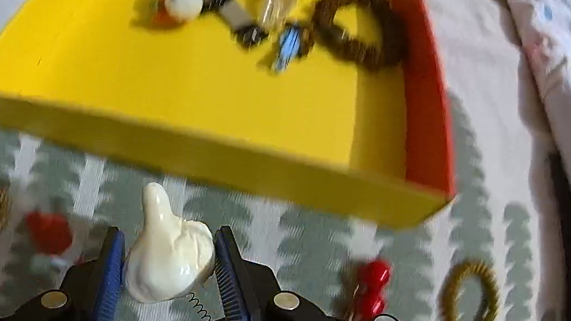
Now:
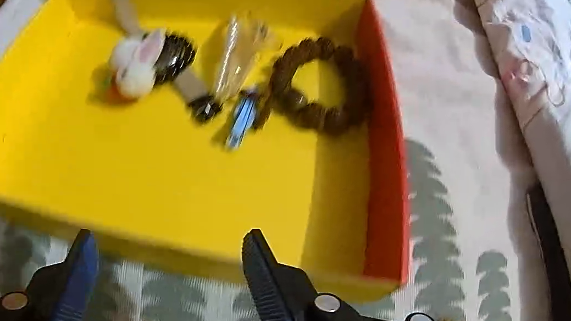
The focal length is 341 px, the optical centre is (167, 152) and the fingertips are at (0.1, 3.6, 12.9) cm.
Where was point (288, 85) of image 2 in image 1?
[329, 23]
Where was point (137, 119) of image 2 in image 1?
[183, 40]
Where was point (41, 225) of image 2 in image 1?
[79, 138]
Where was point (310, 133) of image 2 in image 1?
[352, 66]
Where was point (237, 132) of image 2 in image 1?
[283, 58]
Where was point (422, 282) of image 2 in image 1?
[456, 219]
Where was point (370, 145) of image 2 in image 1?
[406, 85]
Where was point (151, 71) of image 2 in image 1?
out of view
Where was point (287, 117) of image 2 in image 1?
[330, 50]
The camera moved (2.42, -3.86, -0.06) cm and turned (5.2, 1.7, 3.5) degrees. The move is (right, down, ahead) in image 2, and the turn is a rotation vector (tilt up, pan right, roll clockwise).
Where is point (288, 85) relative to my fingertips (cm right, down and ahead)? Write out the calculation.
Same point in image 1: (329, 23)
Lens distortion: too large to triangulate
Depth by eye: about 25.1 cm
Right of the camera: about 9.4 cm
Down from the camera: about -5.3 cm
Offset = (right, down, depth) - fingertips = (9.4, -5.3, 25.1) - (0.1, 3.6, 12.9) = (9.3, -8.9, 12.2) cm
Is that point where the fingertips would close? no
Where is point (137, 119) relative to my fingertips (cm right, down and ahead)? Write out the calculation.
Same point in image 1: (183, 40)
Lens distortion: small
Corrected for the turn = (183, 40) rotated by (-5.2, -1.7, -3.5) degrees = (167, 73)
Parallax in y = 73 - 119 = -46 px
Pixels from centre = 73 - 152 = -79 px
Depth = (focal length * move down - pixels from centre * move ahead) / parallax = (341 * (-3.86) - (-79) * (-0.06)) / (-46) = (-1316.26 - 4.74) / (-46) = -1321 / (-46) = 28.7 cm
Right of the camera = (x - centre x) * depth / focal length = (137 - 167) * 28.7 / 341 = -2.5 cm
Down from the camera = (y - centre y) * depth / focal length = (119 - 152) * 28.7 / 341 = -2.8 cm
Offset = (right, down, depth) - fingertips = (-2.5, -2.8, 28.7) - (0.1, 3.6, 12.9) = (-2.6, -6.4, 15.8) cm
Is that point where the fingertips would close? no
